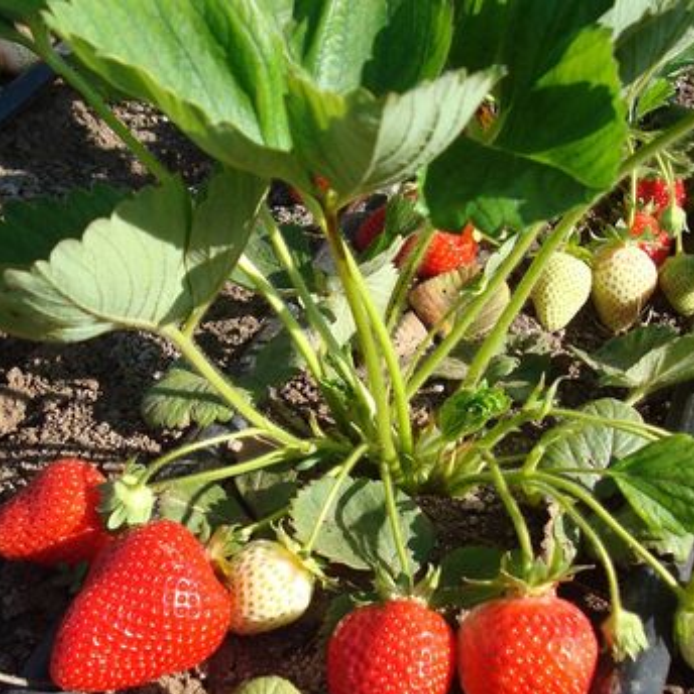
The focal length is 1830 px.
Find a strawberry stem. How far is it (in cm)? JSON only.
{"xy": [606, 519], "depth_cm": 49.5}
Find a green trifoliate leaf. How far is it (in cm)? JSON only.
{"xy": [9, 239], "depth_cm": 47.4}
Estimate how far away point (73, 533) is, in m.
0.52
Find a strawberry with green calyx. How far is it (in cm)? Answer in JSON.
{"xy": [527, 664], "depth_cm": 46.9}
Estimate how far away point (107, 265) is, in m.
0.43
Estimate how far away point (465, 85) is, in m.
0.38
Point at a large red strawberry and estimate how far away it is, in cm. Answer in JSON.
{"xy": [142, 612], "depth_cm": 47.9}
